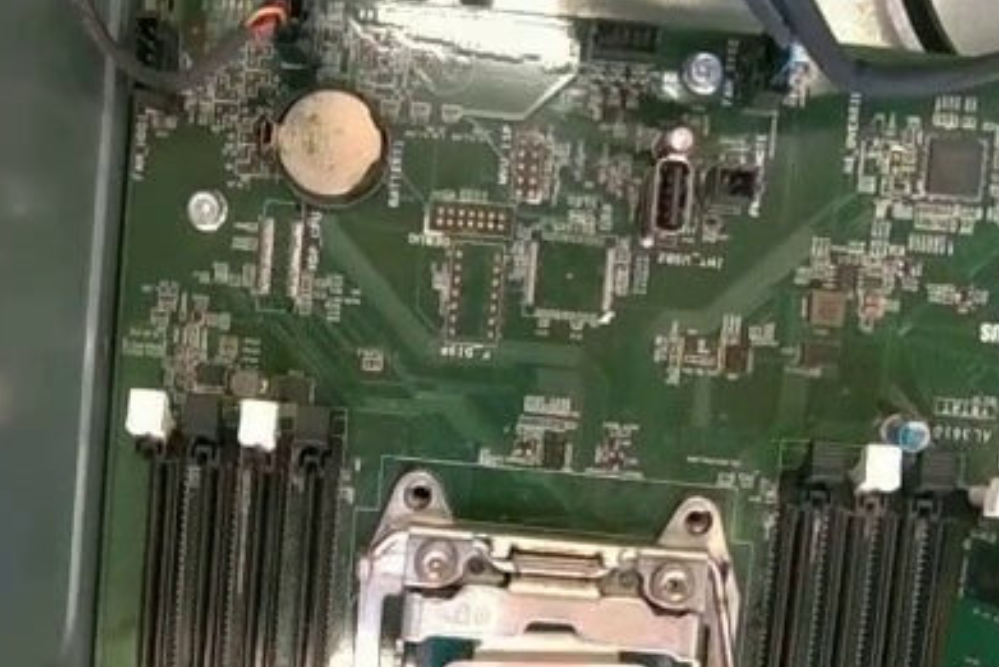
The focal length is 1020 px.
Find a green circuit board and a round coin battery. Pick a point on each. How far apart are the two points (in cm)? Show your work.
Green circuit board: at (530, 274), depth ≈ 20.0 cm
Round coin battery: at (330, 144), depth ≈ 19.2 cm
Offset in the image plane ≈ 4.5 cm
Depth offset = 20.0 - 19.2 = 0.8 cm
Straight-line distance = √(offset in the image plane² + depth offset²) = √(4.5² + 0.8²) = 4.6 cm
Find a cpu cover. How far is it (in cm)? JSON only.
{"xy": [545, 568], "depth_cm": 19.8}
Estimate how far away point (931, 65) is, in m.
0.190
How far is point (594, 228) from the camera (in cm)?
20.0
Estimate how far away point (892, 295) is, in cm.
20.1
